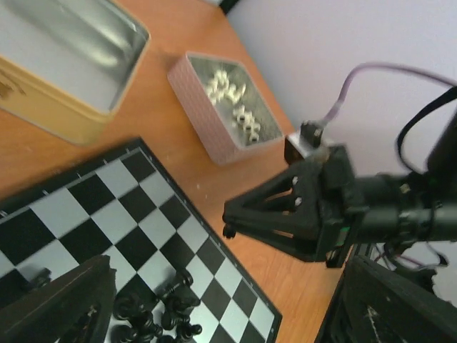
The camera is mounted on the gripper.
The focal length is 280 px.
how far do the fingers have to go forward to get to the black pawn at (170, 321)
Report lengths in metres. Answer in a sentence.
Only counting the approach direction, the black pawn at (170, 321) is forward of the fingertip plane by 0.089 metres.
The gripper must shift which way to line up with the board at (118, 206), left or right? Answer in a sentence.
The board at (118, 206) is positioned to the gripper's left.
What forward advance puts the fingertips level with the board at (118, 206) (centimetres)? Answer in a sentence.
The approach depth from the fingertips to the board at (118, 206) is about 15.0 centimetres.
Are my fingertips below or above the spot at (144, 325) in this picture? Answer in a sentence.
The fingertips appear above the spot at (144, 325) in the picture.
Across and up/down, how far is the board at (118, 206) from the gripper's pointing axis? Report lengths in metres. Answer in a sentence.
In the gripper's own frame, pointing the fingers straight at the board at (118, 206) calls for a shift of 0.104 metres left and 0.067 metres down.
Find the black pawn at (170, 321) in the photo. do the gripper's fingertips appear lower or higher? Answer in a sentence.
In the photo, the gripper's fingertips appear higher than the black pawn at (170, 321).
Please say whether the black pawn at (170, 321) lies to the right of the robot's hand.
No
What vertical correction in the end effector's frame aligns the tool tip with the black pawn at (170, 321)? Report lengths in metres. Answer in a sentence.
The TCP, moving up or down in the end effector's frame to center on the black pawn at (170, 321), needs to go 0.142 metres down.
